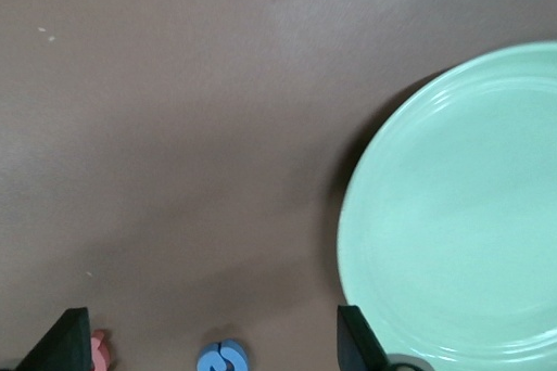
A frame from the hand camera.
[INFO] the green plate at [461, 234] height off gripper centerline, wrist view: Up 8 millimeters
[INFO] the green plate left/right of gripper: Right
[INFO] tool tip to the green plate along axis: 78 millimeters
